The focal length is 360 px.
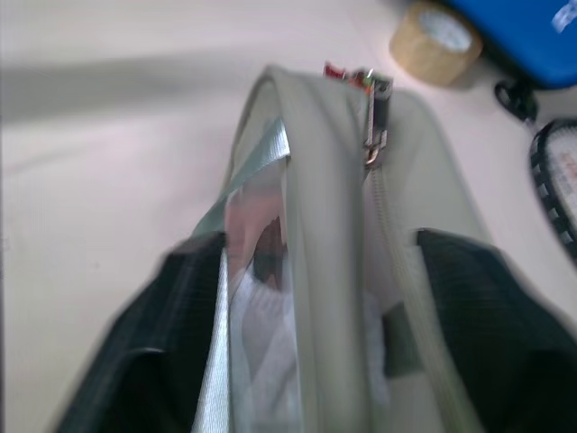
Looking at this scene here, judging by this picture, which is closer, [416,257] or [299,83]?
[416,257]

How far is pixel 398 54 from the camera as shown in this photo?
0.418 metres

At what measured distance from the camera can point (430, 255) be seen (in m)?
0.090

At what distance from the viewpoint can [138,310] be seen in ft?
0.218

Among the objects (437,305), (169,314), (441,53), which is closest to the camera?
(169,314)

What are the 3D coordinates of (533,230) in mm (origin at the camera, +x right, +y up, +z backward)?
(252, -15, -359)

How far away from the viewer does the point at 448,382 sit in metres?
0.079

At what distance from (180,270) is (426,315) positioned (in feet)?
0.199

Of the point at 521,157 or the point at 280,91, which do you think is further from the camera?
the point at 521,157

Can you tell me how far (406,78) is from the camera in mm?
420

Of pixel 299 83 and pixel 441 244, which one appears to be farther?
pixel 299 83

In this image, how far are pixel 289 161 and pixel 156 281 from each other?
58 mm

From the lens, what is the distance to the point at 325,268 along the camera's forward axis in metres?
0.097

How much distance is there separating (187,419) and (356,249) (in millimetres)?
60

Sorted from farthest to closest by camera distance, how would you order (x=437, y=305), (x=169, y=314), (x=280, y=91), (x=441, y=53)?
(x=441, y=53)
(x=280, y=91)
(x=437, y=305)
(x=169, y=314)

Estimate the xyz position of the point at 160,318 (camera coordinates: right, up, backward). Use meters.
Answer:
(-0.022, -0.019, -0.064)

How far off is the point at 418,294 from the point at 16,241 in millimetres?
246

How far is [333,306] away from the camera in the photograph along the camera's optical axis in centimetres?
9.2

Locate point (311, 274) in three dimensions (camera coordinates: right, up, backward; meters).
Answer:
(0.007, -0.016, -0.097)

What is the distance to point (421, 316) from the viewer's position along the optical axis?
0.091 metres

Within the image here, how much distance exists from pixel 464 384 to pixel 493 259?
2.7cm

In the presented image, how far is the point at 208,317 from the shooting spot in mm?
78

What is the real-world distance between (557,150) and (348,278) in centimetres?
46.4
